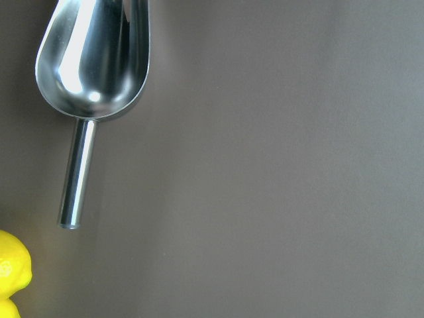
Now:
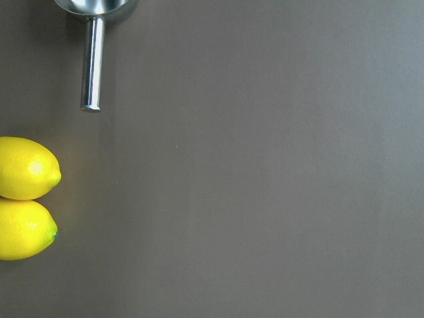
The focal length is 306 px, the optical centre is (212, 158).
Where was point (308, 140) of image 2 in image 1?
[311, 270]
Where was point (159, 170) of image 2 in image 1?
[141, 276]
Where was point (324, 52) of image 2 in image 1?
[346, 178]
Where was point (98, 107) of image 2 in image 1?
[77, 225]
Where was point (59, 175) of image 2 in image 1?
[30, 277]
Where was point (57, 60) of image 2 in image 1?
[42, 140]
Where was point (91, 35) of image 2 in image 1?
[78, 141]
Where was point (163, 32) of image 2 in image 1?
[166, 127]
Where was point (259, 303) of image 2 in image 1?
out of view
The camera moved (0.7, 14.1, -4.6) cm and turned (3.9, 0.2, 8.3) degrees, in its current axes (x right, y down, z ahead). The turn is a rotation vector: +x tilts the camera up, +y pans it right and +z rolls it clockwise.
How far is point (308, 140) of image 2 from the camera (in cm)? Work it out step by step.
In image 1: (311, 270)
Lens distortion: small
Without the rotation = (311, 270) rotated by (-3.9, -0.2, -8.3) degrees = (329, 278)
Parallax in y = 278 - 140 = 138 px
Pixels from centre = 278 - 158 = 120 px
Depth = (focal length * move down - pixels from centre * move ahead) / parallax = (306 * 14.1 - 120 * (-4.6)) / 138 = (4314.6 - (-552)) / 138 = 4866.6 / 138 = 35.3 cm
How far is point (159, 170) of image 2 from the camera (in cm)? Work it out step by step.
In image 1: (141, 276)
Lens distortion: small
Without the rotation = (141, 276) rotated by (-3.9, -0.2, -8.3) degrees = (158, 310)
Parallax in y = 310 - 170 = 140 px
Pixels from centre = 310 - 158 = 152 px
Depth = (focal length * move down - pixels from centre * move ahead) / parallax = (306 * 14.1 - 152 * (-4.6)) / 140 = (4314.6 - (-699.2)) / 140 = 5013.8 / 140 = 35.8 cm
